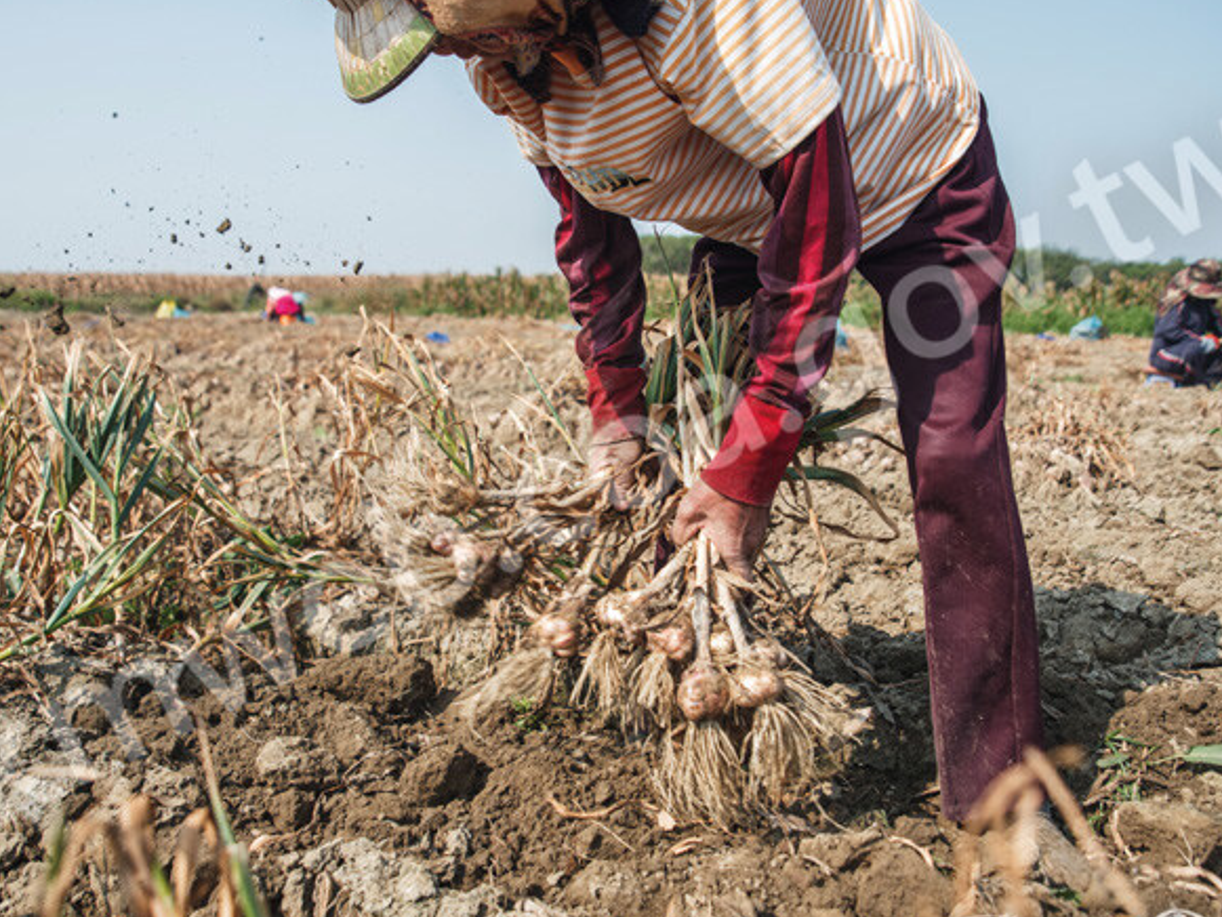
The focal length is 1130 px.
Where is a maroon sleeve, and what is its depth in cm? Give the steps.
Pixel: (791, 310)
Edge pixels: (749, 503), (838, 112)
Size in pixels = √((838 - 749)² + (503 - 112)²) = 401 px
Actual size ≈ 39.0 cm
Depth = focal length × actual size / size in pixels = 1130 × 39.0 / 401 = 109.9 cm
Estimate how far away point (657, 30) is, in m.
1.028
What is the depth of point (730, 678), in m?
1.153
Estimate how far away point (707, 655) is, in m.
1.172
